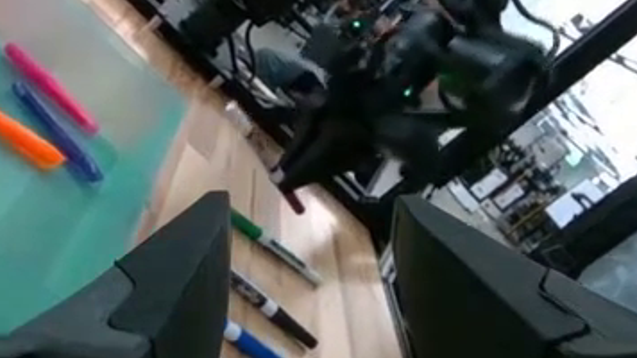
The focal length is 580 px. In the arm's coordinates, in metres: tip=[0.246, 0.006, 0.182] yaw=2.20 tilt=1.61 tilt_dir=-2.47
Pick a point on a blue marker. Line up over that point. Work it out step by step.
Blue marker: pixel (58, 133)
Going straight down, the gripper lands: below the picture
Error right in the picture ≈ -0.062 m
Error up in the picture ≈ 0.275 m
Picture right, in the arm's axes = (cos(yaw), sin(yaw)) = (cos(2.20), sin(2.20)) = (-0.589, 0.808)
Picture up, in the arm's axes = (-sin(yaw), cos(yaw)) = (-0.808, -0.589)
Move = error right * picture right + error up * picture up = -0.062 * (-0.589, 0.808) + 0.275 * (-0.808, -0.589) = (-0.186, -0.212) m
New position = tip + move = (0.246, 0.006) + (-0.186, -0.212) = (0.060, -0.206) m
Distance to move = sqrt((-0.186)^2 + (-0.212)^2) = 0.282 m
Lined up already (within 0.02 m)? 0.282 >= 0.02, so no
